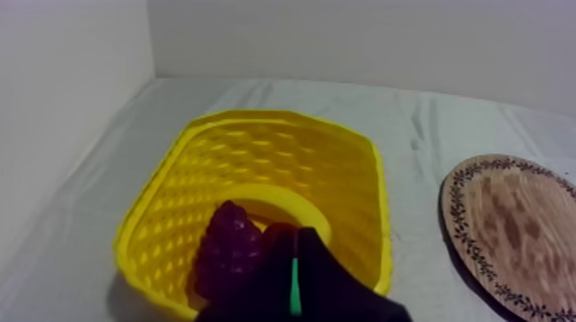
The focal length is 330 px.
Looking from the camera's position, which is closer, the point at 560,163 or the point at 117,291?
the point at 117,291

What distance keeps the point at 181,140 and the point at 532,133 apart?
604 mm

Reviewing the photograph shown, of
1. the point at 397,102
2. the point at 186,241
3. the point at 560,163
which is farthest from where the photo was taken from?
the point at 397,102

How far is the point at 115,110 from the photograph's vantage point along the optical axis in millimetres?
547

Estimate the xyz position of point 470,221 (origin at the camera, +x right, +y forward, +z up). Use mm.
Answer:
(221, 354, -70)

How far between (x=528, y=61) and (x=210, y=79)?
728mm

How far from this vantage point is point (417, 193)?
406 mm

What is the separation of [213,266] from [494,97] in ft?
2.280

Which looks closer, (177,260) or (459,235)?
(177,260)

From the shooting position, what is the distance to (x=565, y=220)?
1.115ft

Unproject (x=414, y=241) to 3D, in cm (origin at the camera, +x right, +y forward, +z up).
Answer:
(14.2, 34.6, -8.7)

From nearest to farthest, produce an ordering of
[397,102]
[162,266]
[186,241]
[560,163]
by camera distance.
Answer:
[162,266] < [186,241] < [560,163] < [397,102]

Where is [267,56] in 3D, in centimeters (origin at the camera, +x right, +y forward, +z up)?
(-4.3, 66.2, 22.1)

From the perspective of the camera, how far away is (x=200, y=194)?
1.131ft

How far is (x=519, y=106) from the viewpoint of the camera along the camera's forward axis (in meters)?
0.591

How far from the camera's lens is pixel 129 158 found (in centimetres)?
47.1

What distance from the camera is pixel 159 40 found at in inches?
25.65

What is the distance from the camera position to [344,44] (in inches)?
24.81

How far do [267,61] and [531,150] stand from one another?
54.1 cm

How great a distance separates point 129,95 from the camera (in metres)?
0.589

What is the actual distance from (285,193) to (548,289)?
1.088ft

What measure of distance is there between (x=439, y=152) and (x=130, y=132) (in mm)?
511

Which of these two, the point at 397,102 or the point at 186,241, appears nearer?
the point at 186,241
